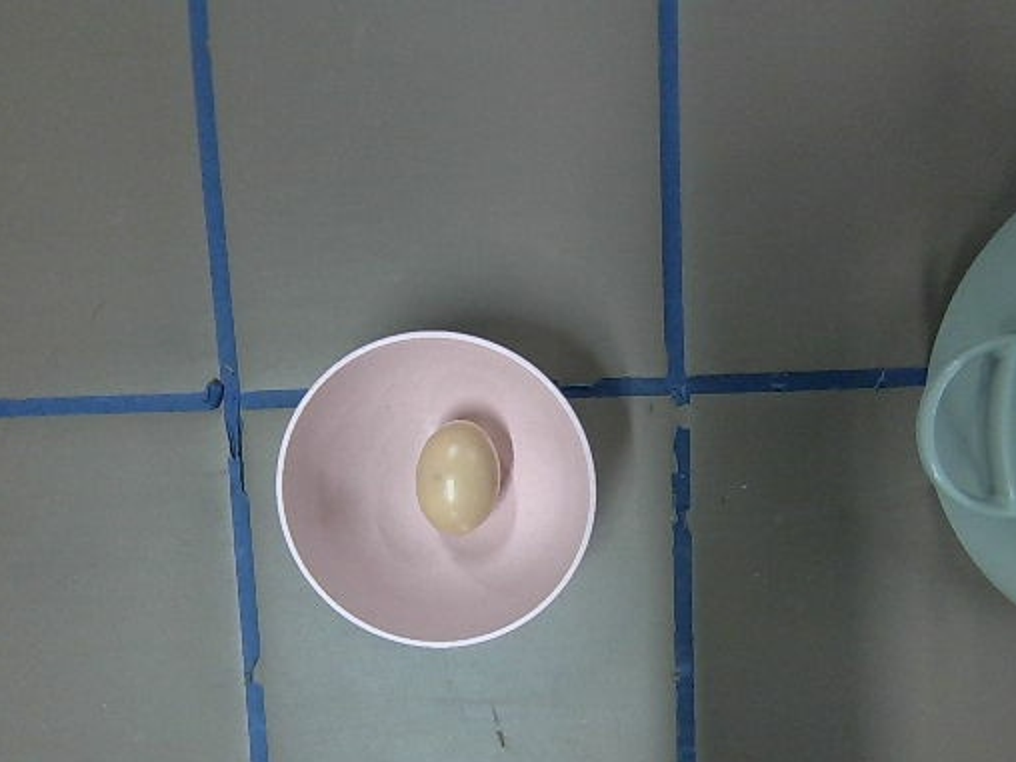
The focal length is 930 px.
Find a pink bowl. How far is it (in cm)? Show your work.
Position in the image: (419, 585)
Edge pixels: (277, 489), (595, 489)
Span in pixels = 595 - 277 = 318 px
Real span ≈ 14.8 cm
Distance from the camera = focal length · real span / span in pixels = 930 · 14.8 / 318 = 43.3 cm
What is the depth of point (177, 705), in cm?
51.9
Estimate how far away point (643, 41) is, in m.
0.460
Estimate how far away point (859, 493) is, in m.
0.485
